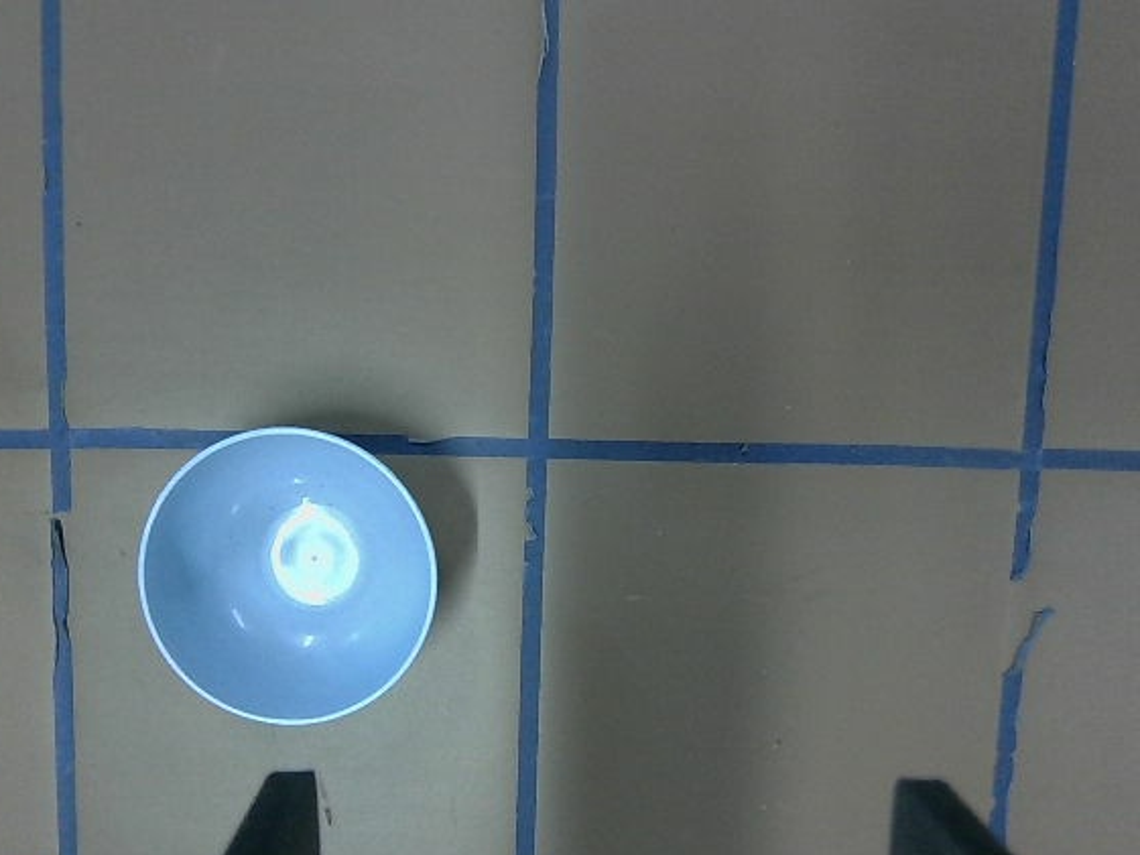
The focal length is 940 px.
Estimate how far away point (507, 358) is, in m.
0.465
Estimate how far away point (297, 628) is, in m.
0.479
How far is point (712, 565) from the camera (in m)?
0.472
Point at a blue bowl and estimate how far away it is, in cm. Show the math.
Location: (289, 553)
Endpoints: (139, 576), (435, 576)
Apparent span = 435 − 139 = 296 px
Actual span ≈ 13.6 cm
Distance from the camera = focal length × actual span / apparent span = 940 × 13.6 / 296 = 43.2 cm
